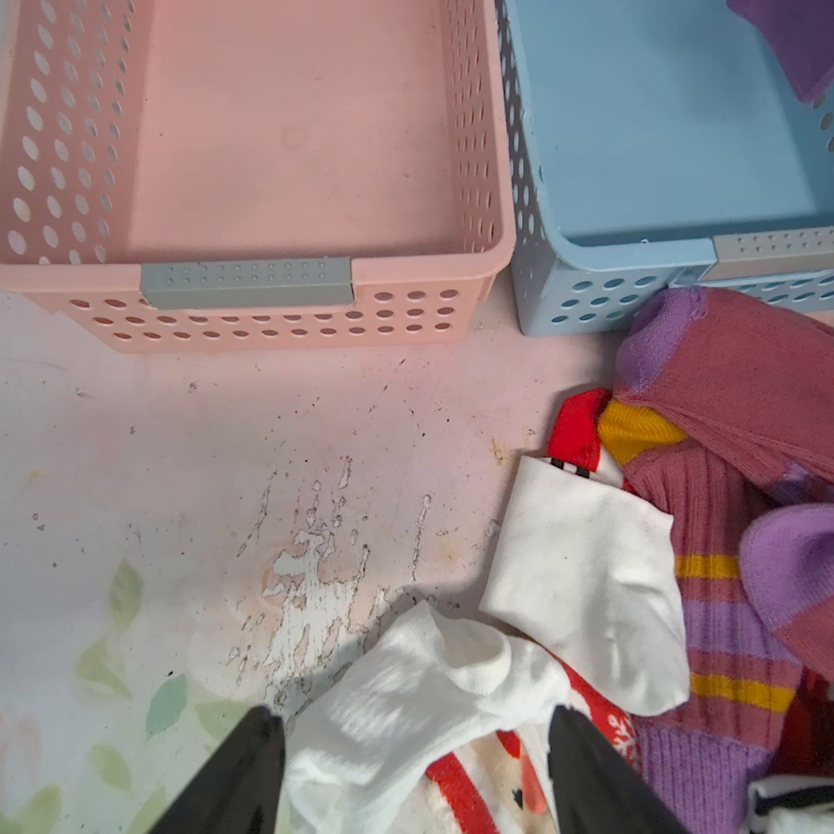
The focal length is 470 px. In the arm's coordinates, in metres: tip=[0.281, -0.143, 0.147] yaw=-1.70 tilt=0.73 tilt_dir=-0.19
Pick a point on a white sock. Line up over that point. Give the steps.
White sock: pixel (415, 693)
Where the gripper would land: (403, 638)
Error right in the image ≈ 0.005 m
Error up in the image ≈ -0.020 m
Image right, in the arm's axes = (cos(yaw), sin(yaw)) = (cos(-1.70), sin(-1.70)) = (-0.129, -0.992)
Image up, in the arm's axes = (-sin(yaw), cos(yaw)) = (0.992, -0.129)
Move = error right × image right + error up × image up = 0.005 × (-0.129, -0.992) + (-0.020) × (0.992, -0.129) = (-0.020, -0.002) m
New position = tip + move = (0.281, -0.143) + (-0.020, -0.002) = (0.261, -0.145) m
Distance to move = √((-0.020)² + (-0.002)²) = 0.02010 m
Lined up before moving (within 0.02 m)? 0.02010 ≥ 0.02, so no
